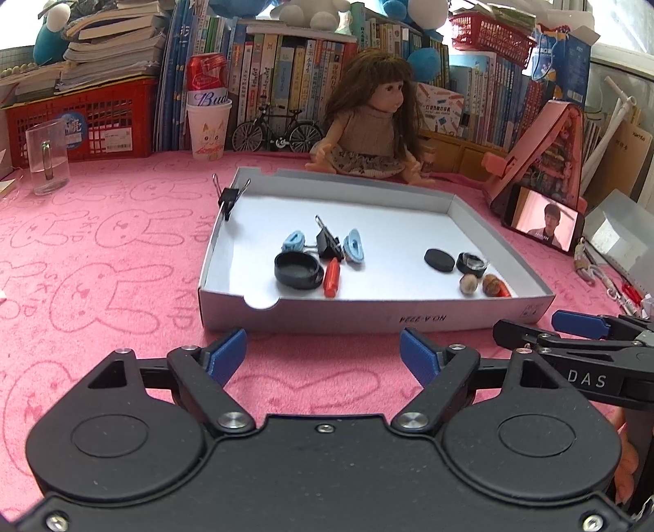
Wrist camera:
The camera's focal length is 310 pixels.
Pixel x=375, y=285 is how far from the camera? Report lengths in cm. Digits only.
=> 25.7
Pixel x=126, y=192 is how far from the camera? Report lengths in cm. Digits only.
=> 33.7
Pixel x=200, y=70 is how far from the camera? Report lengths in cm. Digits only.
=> 37.8
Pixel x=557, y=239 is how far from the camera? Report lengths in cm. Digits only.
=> 41.7
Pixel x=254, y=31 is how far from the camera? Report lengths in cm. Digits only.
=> 43.0
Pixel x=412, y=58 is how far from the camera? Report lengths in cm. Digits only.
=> 50.2
